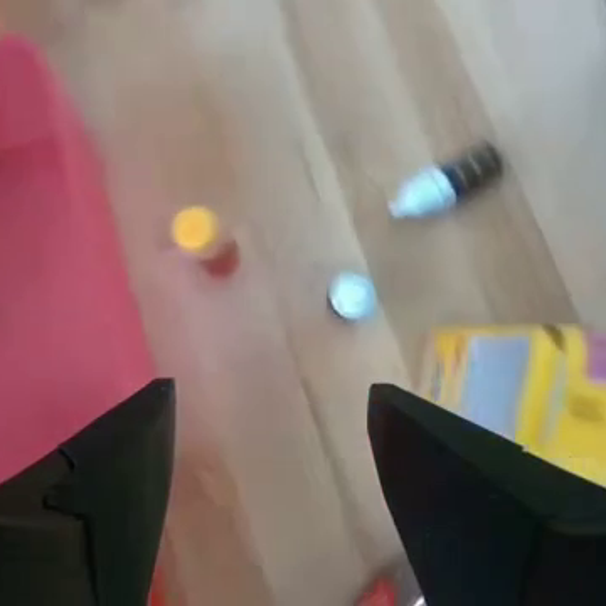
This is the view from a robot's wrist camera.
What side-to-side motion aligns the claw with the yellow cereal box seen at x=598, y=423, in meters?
Right by 0.072 m.
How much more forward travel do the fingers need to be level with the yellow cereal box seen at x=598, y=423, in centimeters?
0.6 cm.
